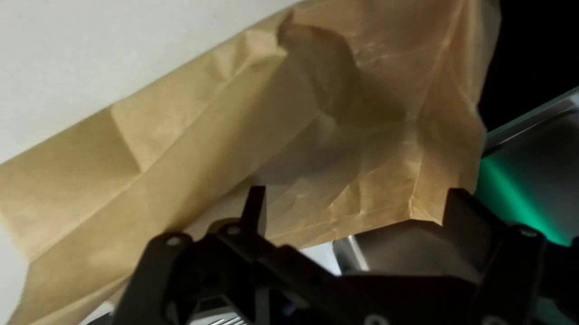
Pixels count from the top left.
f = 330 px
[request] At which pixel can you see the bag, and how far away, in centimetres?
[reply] (x=253, y=140), 15 centimetres
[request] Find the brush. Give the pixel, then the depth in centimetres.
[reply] not in the image
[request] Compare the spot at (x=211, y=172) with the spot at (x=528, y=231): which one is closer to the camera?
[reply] spot at (x=528, y=231)
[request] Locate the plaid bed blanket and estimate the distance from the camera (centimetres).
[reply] not in frame
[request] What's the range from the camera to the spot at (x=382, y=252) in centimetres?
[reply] 27
